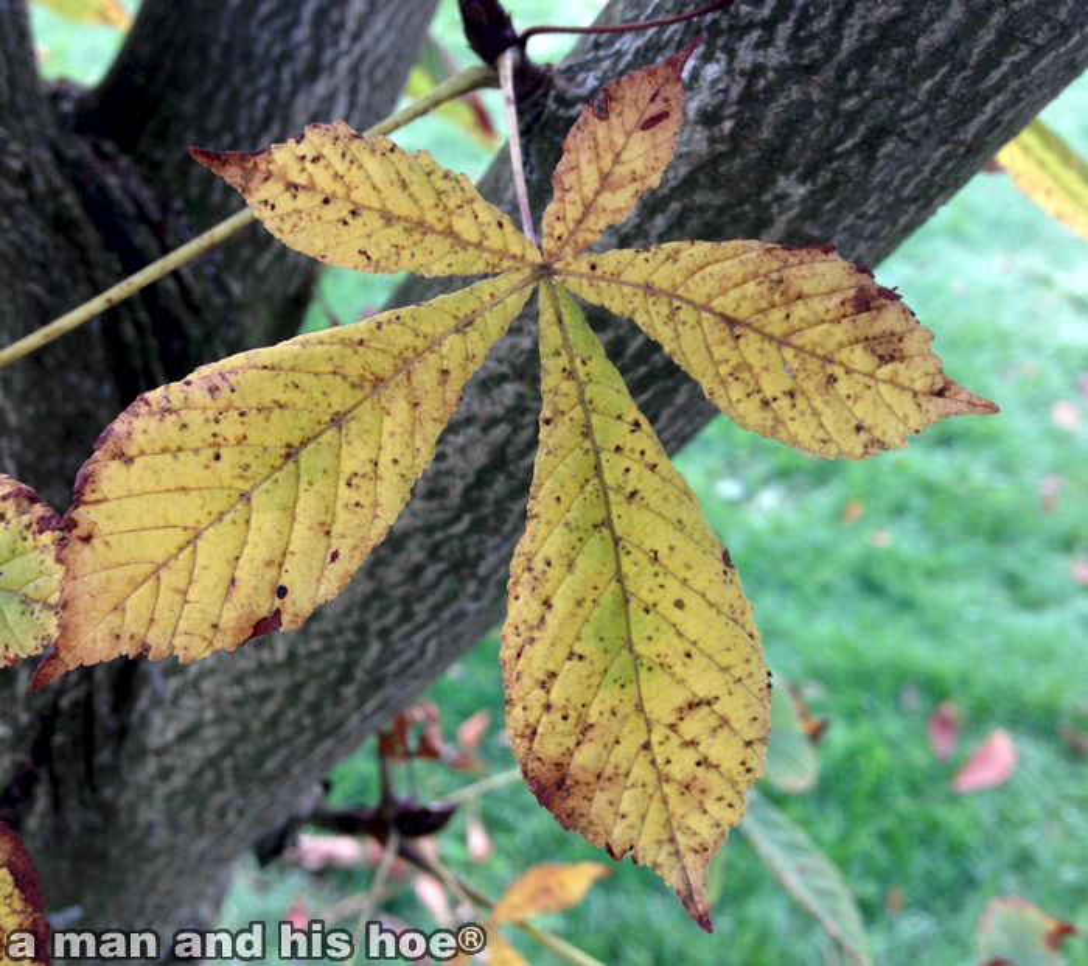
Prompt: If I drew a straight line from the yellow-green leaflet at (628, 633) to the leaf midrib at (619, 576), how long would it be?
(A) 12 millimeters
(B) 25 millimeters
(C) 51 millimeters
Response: A

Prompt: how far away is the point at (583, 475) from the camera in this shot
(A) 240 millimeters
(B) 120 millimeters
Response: A

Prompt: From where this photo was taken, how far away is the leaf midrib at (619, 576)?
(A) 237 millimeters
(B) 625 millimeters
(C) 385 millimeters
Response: A

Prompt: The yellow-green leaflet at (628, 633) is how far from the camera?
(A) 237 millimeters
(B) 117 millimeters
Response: A

